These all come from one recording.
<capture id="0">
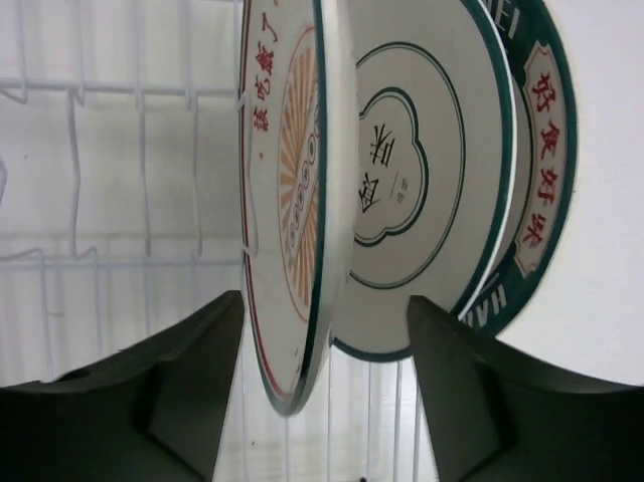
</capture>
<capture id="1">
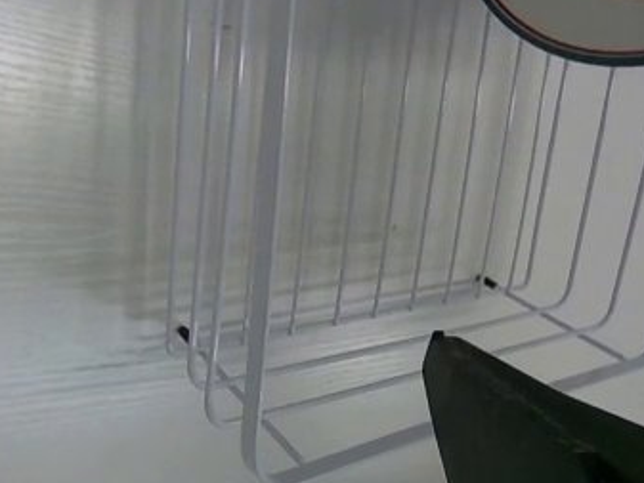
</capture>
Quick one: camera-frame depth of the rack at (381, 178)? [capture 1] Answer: Measured from the camera, the rack at (381, 178) is 439 mm away.
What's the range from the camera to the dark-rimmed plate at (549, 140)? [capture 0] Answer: Measured from the camera, the dark-rimmed plate at (549, 140) is 134 mm away.
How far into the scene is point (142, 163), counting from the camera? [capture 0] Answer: By my estimate, point (142, 163) is 267 mm from the camera.
